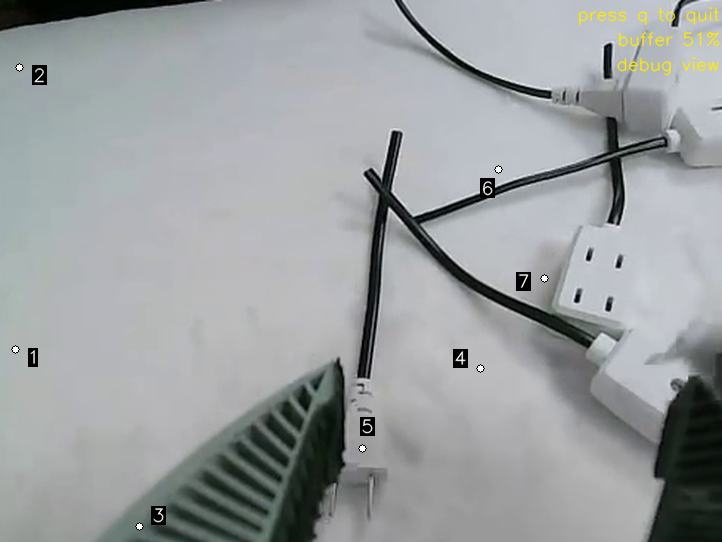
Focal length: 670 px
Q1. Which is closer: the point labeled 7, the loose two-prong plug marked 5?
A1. the loose two-prong plug marked 5

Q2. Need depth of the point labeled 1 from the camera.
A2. 248mm

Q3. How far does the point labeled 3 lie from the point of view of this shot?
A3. 90mm

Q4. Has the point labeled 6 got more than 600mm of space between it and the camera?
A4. no

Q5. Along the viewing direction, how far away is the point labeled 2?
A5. 325mm

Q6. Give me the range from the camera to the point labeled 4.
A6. 237mm

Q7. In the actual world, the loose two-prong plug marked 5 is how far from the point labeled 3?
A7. 136mm

